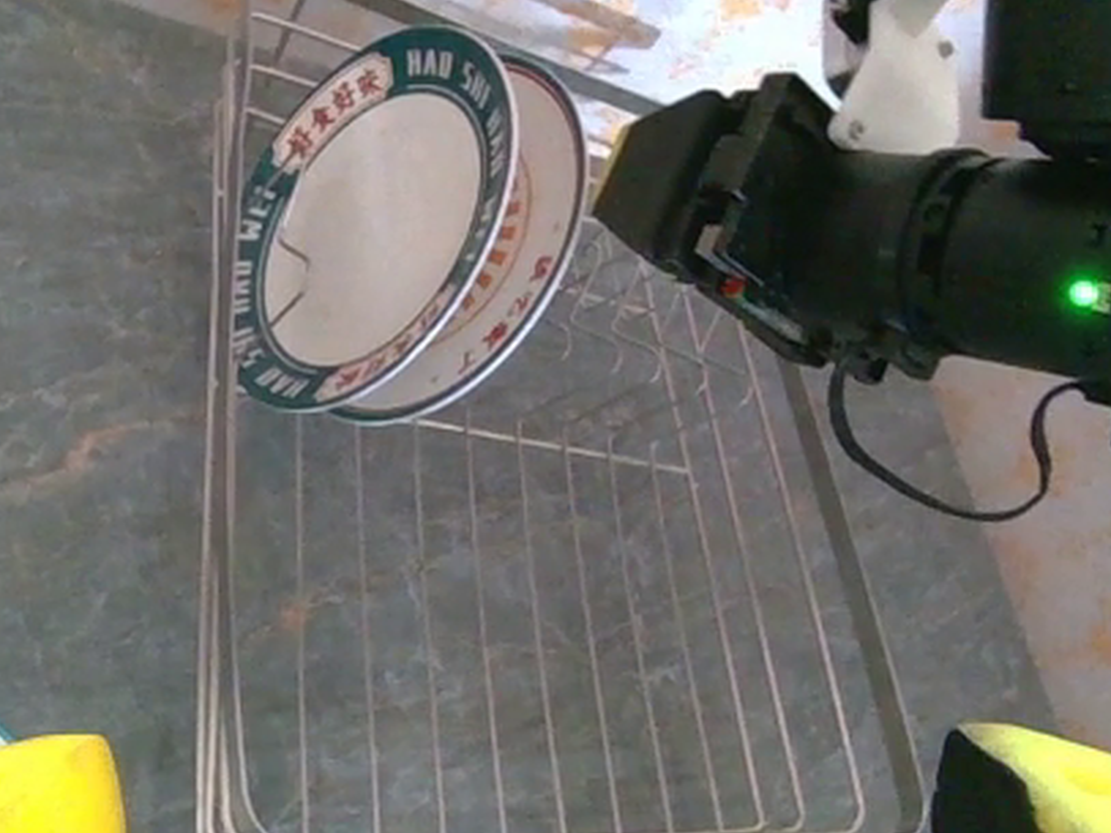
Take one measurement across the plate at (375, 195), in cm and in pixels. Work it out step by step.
Real span ≈ 17.8 cm
Opposite edges: (255, 394), (482, 41)
Span in the image = √((482 - 255)² + (394 - 41)²) = 420 px
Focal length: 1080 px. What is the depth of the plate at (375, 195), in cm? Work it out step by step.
Distance = focal length · real span / span in the image = 1080 · 17.8 / 420 = 45.8 cm
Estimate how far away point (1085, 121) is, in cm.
24.4
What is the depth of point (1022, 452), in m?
0.855
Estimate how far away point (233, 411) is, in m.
0.464
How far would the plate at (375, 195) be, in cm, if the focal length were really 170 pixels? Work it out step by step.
Distance = focal length · real span / span in the image = 170 · 17.8 / 420 = 7.2 cm
